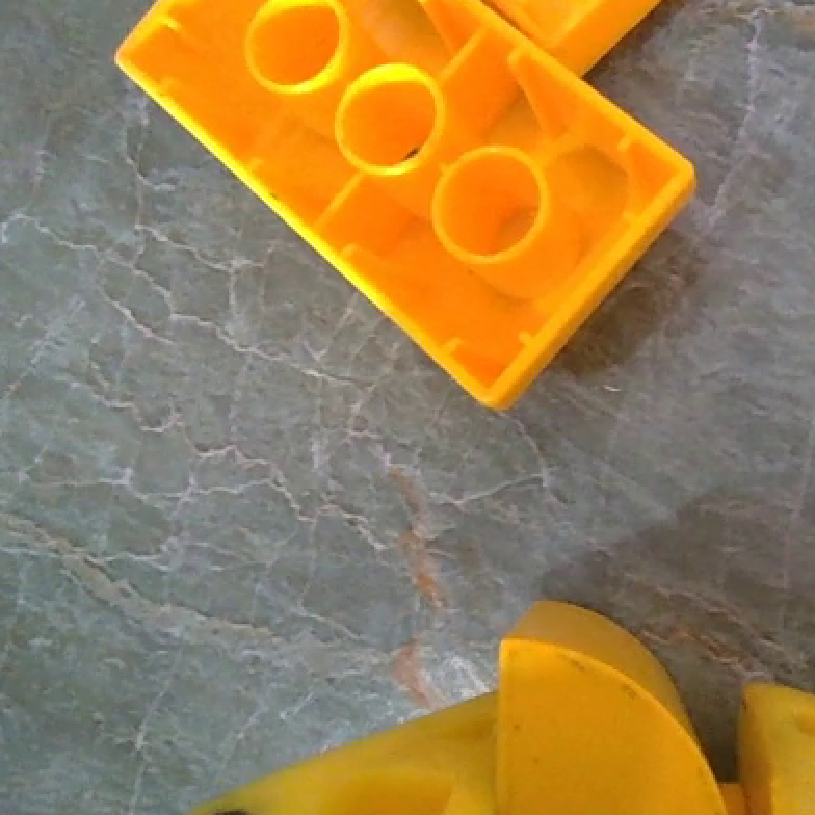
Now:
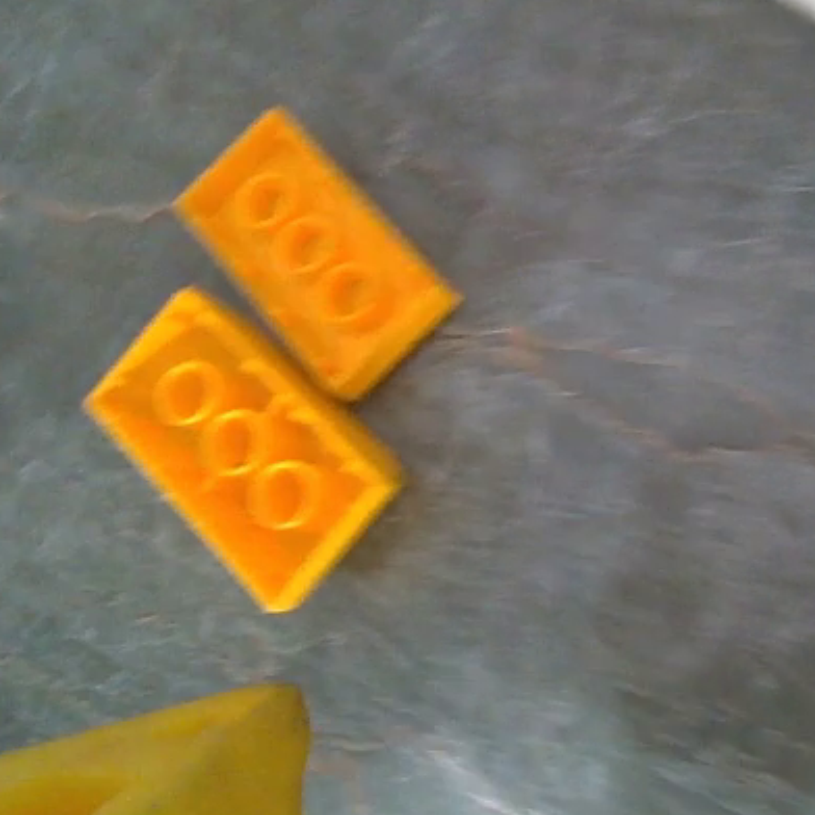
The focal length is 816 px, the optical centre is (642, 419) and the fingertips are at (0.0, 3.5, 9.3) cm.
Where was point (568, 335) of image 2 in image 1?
out of view
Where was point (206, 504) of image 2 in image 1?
[343, 229]
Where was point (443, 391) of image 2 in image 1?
[715, 78]
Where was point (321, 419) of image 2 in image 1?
[561, 67]
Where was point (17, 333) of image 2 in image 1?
out of view
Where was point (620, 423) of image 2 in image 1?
out of view
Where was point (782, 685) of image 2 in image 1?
out of view
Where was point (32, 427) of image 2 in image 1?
[14, 159]
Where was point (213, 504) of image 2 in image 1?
[355, 228]
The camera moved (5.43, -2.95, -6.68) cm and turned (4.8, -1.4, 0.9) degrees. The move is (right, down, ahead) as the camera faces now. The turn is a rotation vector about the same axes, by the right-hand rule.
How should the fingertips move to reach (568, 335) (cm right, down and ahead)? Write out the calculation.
Same point in image 1: out of view, so can't triangulate
Depth by eye ≈ 17.2 cm
Right of the camera = (x - centre x) · depth / focal length = (568 - 642) · 17.2 / 816 = -1.6 cm
Down from the camera = (y - centre y) · depth / focal length = (335 - 419) · 17.2 / 816 = -1.8 cm
From the fingertips = (right, down, depth) - fingertips = (-1.6, -1.8, 17.2) - (0.0, 3.5, 9.3) = (-1.6, -5.3, 7.9) cm
Would the fingertips close on that exact spot? no
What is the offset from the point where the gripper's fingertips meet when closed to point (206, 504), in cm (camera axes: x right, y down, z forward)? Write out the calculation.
Same point in image 1: (343, 229)
Lens distortion: small
With the camera's turn undone = (343, 229) rotated by (-4.8, 1.4, -0.9) degrees = (367, 306)
Disparity in y = 306 - 504 = -198 px
Pixels from centre = 306 - 419 = -113 px
Depth = (focal length · move down - pixels from centre · move ahead) / disparity = (816 · (-2.95) - (-113) · (-6.68)) / (-198) = (-2407.2 - 754.84) / (-198) = -3162.04 / (-198) = 16.0 cm
Right of the camera = (x - centre x) · depth / focal length = (206 - 642) · 16.0 / 816 = -8.5 cm
Down from the camera = (y - centre y) · depth / focal length = (504 - 419) · 16.0 / 816 = 1.7 cm
From the fingertips = (right, down, depth) - fingertips = (-8.5, 1.7, 16.0) - (0.0, 3.5, 9.3) = (-8.5, -1.8, 6.7) cm
Would the fingertips close on that exact spot? no
